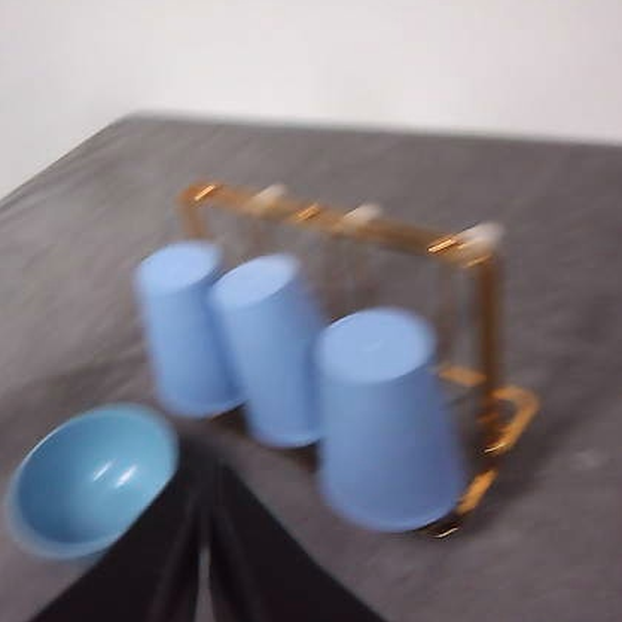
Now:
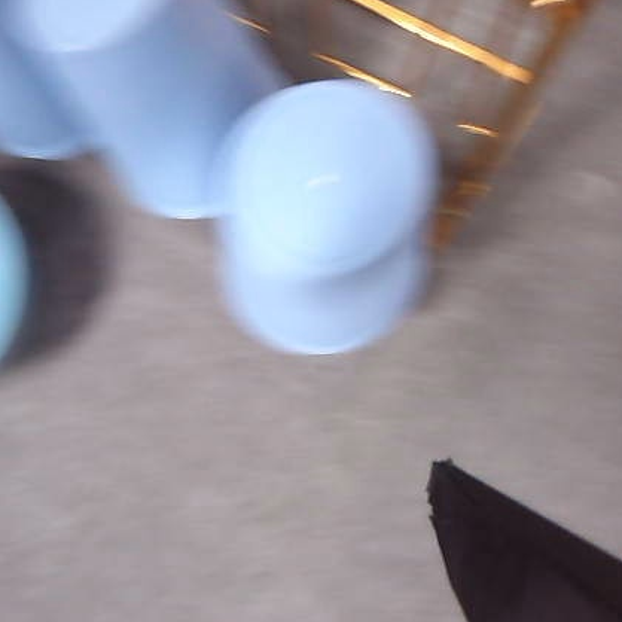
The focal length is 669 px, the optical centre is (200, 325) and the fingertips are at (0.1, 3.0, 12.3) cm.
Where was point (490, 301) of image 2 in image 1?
[527, 531]
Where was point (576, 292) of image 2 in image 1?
[591, 525]
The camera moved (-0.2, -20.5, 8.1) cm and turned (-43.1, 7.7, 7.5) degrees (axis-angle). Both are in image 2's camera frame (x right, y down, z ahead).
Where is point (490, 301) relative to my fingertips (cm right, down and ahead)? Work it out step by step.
In image 1: (527, 531)
Lens distortion: small
Without the rotation = (527, 531) rotated by (43.1, -7.7, -7.5) degrees = (430, -40)
Shift in y = -40 - 301 = -341 px
Pixels from centre = -40 - 325 = -365 px
Depth = (focal length * move down - pixels from centre * move ahead) / shift = (669 * (-20.5) - (-365) * 8.1) / (-341) = (-13714.5 - (-2956.5)) / (-341) = -10758 / (-341) = 31.5 cm
Right of the camera = (x - centre x) * depth / focal length = (490 - 200) * 31.5 / 669 = 13.7 cm
Down from the camera = (y - centre y) * depth / focal length = (301 - 325) * 31.5 / 669 = -1.1 cm
From the fingertips = (right, down, depth) - fingertips = (13.7, -1.1, 31.5) - (0.1, 3.0, 12.3) = (13.6, -4.1, 19.2) cm
Would closing now pinch that exact spot? no
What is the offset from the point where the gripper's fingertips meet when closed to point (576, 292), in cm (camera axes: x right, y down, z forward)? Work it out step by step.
In image 1: (591, 525)
Lens distortion: small
Without the rotation = (591, 525) rotated by (43.1, -7.7, -7.5) degrees = (494, -55)
Shift in y = -55 - 292 = -347 px
Pixels from centre = -55 - 325 = -380 px
Depth = (focal length * move down - pixels from centre * move ahead) / shift = (669 * (-20.5) - (-380) * 8.1) / (-347) = (-13714.5 - (-3078)) / (-347) = -10636.5 / (-347) = 30.7 cm
Right of the camera = (x - centre x) * depth / focal length = (576 - 200) * 30.7 / 669 = 17.3 cm
Down from the camera = (y - centre y) * depth / focal length = (292 - 325) * 30.7 / 669 = -1.5 cm
From the fingertips = (right, down, depth) - fingertips = (17.3, -1.5, 30.7) - (0.1, 3.0, 12.3) = (17.2, -4.5, 18.4) cm
Would closing now pinch that exact spot? no
